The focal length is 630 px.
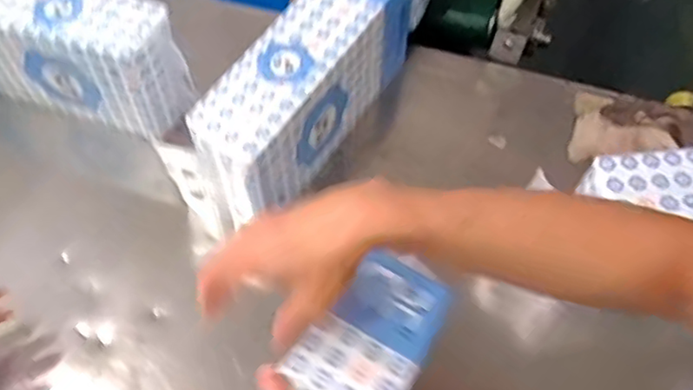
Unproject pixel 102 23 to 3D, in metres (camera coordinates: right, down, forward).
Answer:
(-0.280, -0.197, 0.698)

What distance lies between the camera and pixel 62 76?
2.459 ft

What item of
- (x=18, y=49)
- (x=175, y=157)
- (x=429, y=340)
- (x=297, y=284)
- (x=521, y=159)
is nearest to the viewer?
(x=297, y=284)

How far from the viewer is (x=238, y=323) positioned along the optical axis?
688mm

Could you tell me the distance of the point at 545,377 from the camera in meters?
0.82

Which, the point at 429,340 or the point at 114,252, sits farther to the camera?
the point at 114,252

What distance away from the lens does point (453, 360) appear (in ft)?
2.82

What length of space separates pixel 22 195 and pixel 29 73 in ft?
0.66

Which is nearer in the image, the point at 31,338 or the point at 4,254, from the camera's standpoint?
the point at 31,338

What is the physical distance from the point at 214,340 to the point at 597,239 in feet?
1.43

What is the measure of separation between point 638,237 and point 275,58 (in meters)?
0.41

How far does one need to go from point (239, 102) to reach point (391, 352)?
297mm

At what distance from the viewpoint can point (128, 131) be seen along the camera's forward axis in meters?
0.81

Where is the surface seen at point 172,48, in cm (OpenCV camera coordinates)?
(-20.8, -17.5, 73.2)

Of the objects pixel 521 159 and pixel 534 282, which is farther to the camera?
pixel 521 159

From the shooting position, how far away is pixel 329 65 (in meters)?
0.67

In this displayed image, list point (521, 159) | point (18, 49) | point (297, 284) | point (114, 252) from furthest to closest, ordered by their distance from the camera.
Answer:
point (114, 252)
point (521, 159)
point (18, 49)
point (297, 284)

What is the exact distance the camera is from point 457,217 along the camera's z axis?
399 millimetres

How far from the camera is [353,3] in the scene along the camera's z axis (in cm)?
71.8

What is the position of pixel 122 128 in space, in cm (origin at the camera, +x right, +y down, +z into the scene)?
(-29.5, -8.8, 80.5)

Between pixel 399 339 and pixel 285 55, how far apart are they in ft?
1.10

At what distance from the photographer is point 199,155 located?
0.65m

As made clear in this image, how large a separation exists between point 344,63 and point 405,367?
34.6 centimetres
